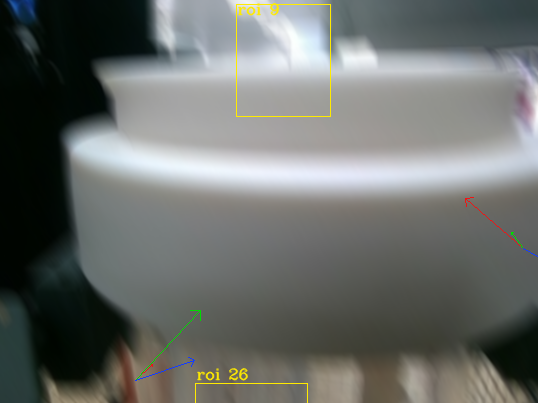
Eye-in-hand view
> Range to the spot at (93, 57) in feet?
4.2
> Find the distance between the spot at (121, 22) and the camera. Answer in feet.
4.1
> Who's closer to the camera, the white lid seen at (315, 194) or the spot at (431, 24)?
white lid seen at (315, 194)
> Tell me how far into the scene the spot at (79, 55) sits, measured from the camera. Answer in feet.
4.2
